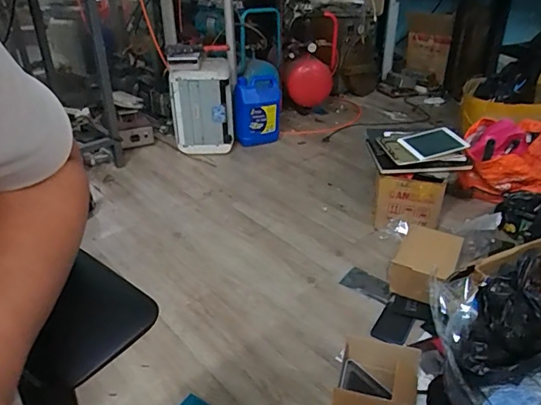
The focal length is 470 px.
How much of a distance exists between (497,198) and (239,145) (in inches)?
42.64

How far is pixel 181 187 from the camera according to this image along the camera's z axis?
175.4cm

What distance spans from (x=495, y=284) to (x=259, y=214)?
1047 mm

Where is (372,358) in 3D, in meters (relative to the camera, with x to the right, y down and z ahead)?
(0.206, 0.316, 0.937)

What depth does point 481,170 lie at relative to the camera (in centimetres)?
150.4

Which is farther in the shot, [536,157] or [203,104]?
[203,104]

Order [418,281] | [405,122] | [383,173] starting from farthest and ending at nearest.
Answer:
[405,122]
[383,173]
[418,281]

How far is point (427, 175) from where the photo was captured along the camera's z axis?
54.35 inches

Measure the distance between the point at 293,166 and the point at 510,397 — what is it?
1434mm

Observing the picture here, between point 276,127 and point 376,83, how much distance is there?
0.722m

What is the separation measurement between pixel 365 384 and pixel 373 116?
165.2 cm

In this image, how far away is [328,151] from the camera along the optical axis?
2.017 meters

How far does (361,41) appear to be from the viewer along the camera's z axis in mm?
2484

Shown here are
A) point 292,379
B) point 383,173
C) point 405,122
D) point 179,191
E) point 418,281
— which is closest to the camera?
point 292,379

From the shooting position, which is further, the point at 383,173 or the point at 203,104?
the point at 203,104

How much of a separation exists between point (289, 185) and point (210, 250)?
1.473 ft

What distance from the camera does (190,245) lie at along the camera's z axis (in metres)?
1.458

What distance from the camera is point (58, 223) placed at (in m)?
0.333

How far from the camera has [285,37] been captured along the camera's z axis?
2.318 metres

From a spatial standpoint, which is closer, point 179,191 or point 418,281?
point 418,281

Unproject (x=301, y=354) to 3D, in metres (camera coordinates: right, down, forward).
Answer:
(0.073, 0.355, 1.094)

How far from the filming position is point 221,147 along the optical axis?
1.957 meters

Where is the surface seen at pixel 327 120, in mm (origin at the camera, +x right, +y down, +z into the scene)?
(283, -404, 2312)
